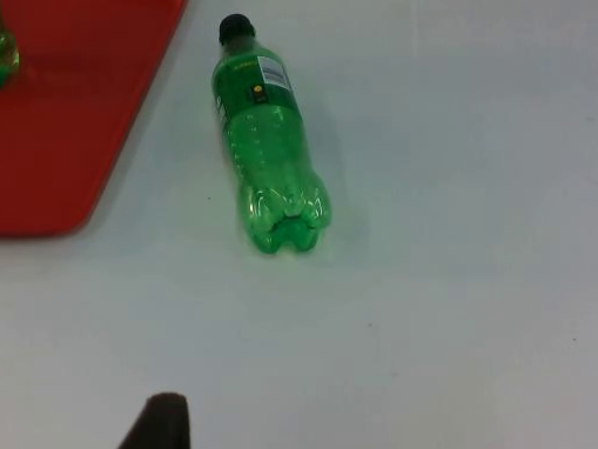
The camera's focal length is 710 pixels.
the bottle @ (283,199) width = 56 mm
